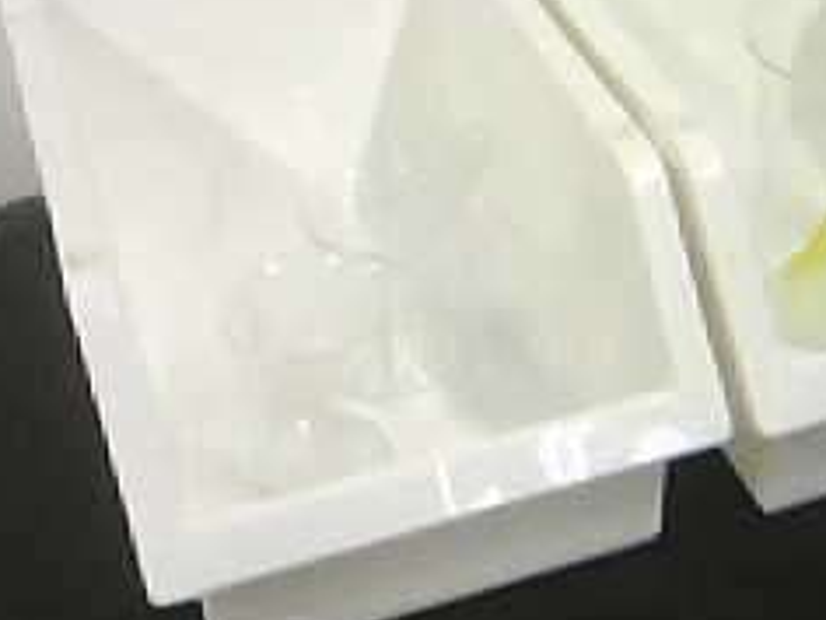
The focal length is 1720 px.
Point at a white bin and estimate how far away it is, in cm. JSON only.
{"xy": [379, 281], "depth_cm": 56.7}
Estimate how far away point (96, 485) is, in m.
0.538
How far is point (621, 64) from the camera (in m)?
0.498
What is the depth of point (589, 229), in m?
0.481
